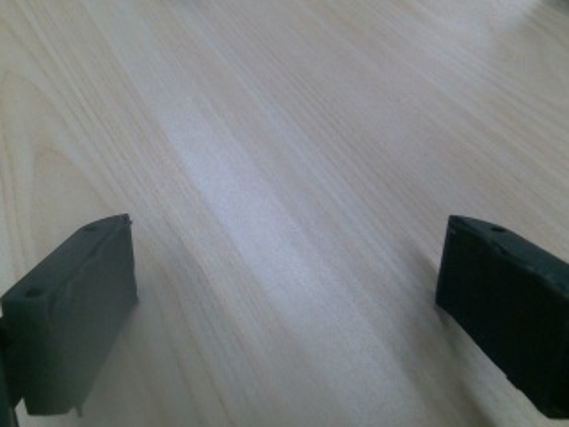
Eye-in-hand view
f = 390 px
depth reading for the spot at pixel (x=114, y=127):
0.127 metres.
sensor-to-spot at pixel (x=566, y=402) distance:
0.066 metres.
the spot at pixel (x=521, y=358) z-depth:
0.071 metres.
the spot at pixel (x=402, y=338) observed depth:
0.100 metres.
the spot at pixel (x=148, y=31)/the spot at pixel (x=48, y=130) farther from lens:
The spot at pixel (x=148, y=31).
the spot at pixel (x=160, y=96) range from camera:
0.135 metres.
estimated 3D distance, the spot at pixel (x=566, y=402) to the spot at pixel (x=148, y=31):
0.168 metres.
